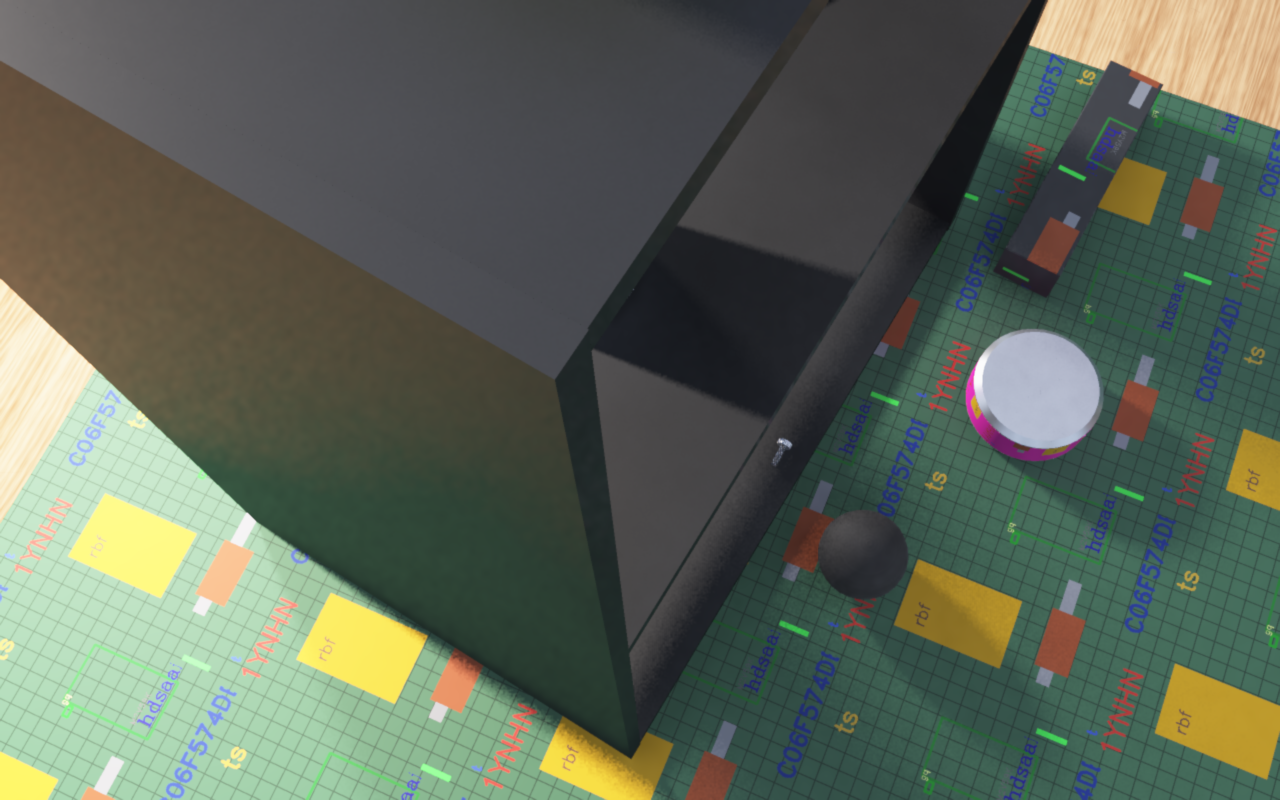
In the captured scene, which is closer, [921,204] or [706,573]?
[706,573]

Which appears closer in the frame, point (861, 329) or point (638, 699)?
point (638, 699)

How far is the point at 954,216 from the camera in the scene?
950mm

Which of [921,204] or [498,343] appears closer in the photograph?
[498,343]

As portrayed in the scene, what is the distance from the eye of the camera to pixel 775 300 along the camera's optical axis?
1.924 ft

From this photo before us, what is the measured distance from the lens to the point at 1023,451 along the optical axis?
884mm

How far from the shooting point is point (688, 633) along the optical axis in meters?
0.85

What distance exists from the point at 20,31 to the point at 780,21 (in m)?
0.15

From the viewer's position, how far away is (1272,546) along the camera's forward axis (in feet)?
2.88

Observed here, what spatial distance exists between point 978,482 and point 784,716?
0.671ft

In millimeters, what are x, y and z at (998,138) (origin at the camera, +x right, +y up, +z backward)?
(265, 193, -991)

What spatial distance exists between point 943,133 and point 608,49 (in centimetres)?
39.0

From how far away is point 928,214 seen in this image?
957 mm

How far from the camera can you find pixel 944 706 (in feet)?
2.78

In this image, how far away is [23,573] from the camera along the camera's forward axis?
34.85 inches

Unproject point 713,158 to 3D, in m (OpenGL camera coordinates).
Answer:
(0.014, 0.046, -0.255)

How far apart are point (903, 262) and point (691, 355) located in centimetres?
40.8
